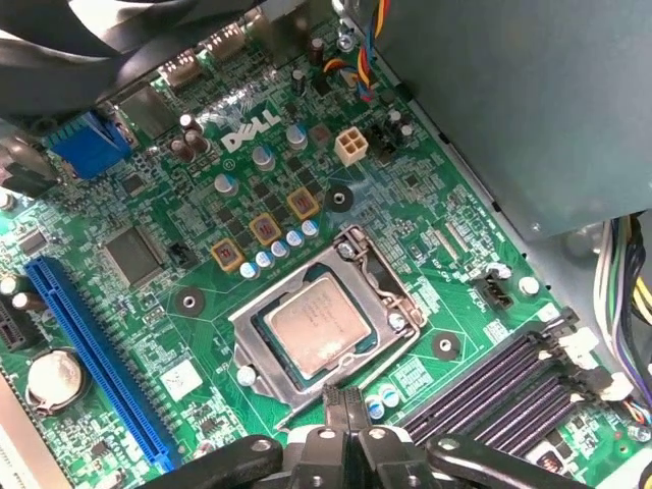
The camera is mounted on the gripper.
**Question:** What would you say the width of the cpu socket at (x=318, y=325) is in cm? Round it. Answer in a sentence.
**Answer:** It's about 5cm across.

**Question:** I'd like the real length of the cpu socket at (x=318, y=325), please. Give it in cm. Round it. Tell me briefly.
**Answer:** Looks like 7cm.

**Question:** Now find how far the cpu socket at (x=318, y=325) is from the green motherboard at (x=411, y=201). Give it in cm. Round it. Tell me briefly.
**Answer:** Looks like 7cm.

